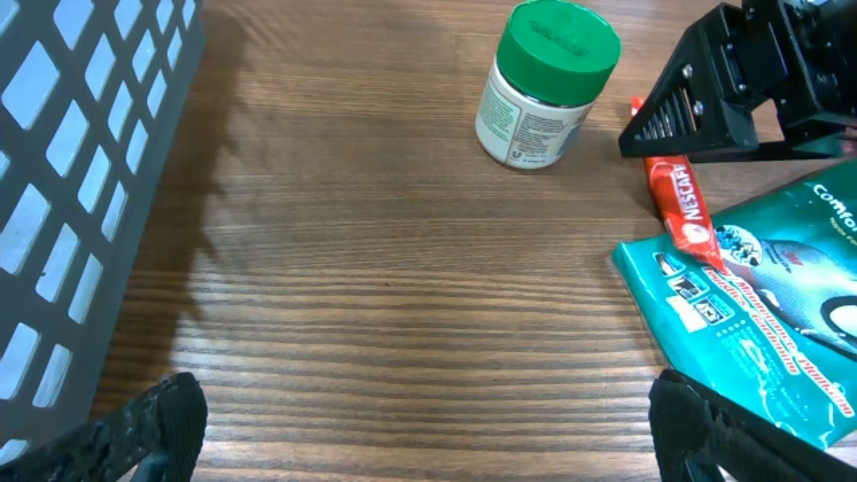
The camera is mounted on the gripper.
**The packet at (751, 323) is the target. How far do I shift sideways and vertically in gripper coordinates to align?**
To center the packet at (751, 323) on the tool axis, the gripper moves 17.8 cm right and 7.3 cm down.

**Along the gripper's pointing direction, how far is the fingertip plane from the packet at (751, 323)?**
Something like 12.4 cm.

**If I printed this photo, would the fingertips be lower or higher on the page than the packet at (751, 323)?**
The fingertips are lower in the photo.

